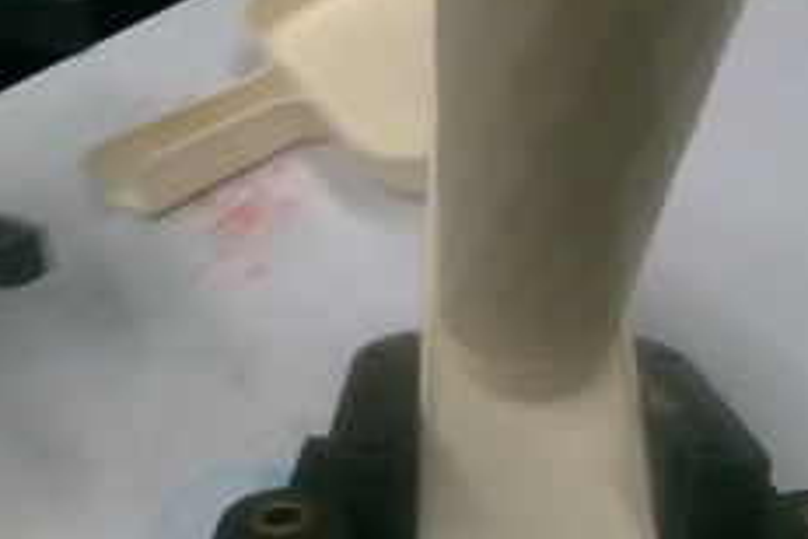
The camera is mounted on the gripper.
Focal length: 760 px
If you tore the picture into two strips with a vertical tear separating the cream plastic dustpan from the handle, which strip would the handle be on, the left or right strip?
Left.

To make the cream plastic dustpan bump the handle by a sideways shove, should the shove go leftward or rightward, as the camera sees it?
Leftward.

